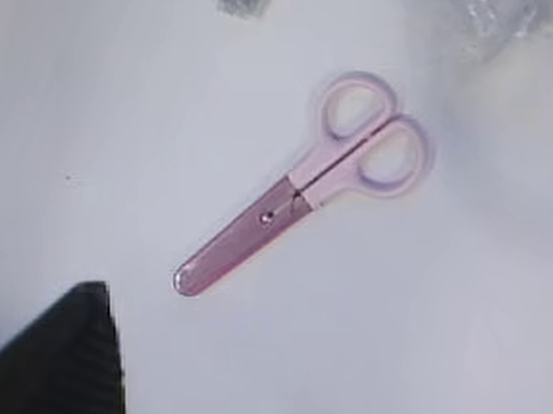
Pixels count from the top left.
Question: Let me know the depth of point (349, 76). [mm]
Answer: 384 mm

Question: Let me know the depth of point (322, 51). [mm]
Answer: 389 mm

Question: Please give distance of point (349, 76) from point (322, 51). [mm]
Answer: 17 mm

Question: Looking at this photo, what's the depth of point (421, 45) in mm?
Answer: 376 mm

